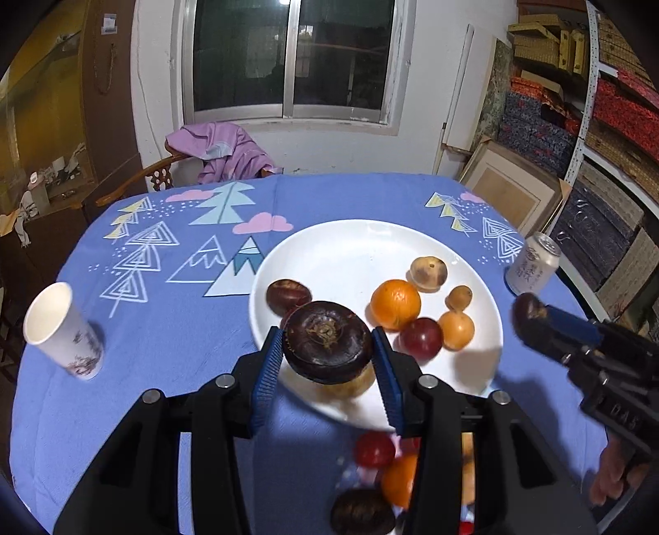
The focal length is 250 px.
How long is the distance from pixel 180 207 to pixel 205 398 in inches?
16.25

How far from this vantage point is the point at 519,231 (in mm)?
927

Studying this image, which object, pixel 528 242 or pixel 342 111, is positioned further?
pixel 342 111

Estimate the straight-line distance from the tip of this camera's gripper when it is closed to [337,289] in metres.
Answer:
0.144

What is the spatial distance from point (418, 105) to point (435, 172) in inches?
17.29

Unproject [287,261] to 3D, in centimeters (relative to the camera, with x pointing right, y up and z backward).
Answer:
(-4.2, 1.1, -27.3)

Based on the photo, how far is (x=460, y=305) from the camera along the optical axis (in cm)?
25.0

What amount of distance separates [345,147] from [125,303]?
1241mm

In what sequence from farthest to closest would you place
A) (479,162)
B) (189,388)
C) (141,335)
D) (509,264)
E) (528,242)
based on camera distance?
(479,162) → (509,264) → (528,242) → (141,335) → (189,388)

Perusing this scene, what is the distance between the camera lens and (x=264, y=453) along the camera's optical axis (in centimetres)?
15.1

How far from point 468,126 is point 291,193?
1.359 metres

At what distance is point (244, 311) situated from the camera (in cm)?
24.8

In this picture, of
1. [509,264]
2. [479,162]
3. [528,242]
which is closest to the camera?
[528,242]

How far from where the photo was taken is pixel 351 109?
116.9 centimetres

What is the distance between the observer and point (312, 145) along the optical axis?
118.4 centimetres

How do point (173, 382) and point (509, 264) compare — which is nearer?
point (173, 382)

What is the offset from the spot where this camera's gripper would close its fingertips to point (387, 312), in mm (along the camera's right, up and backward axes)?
(53, -1, -82)

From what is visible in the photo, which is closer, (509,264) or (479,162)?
(509,264)

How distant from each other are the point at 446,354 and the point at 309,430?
147mm

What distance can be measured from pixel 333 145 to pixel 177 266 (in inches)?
44.82

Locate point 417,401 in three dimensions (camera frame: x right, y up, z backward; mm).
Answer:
(29, -42, -70)

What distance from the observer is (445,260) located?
0.296 m

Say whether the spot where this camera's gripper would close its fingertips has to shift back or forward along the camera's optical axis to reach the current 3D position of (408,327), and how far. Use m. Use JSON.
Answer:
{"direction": "forward", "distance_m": 0.073}

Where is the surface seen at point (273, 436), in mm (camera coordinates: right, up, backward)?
(-40, -126, -162)

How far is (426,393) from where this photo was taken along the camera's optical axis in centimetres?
6.9

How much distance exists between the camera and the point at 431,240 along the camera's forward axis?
0.309 meters

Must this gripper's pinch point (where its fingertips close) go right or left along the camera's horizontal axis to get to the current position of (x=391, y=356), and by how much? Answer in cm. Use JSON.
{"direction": "right", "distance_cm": 2.6}
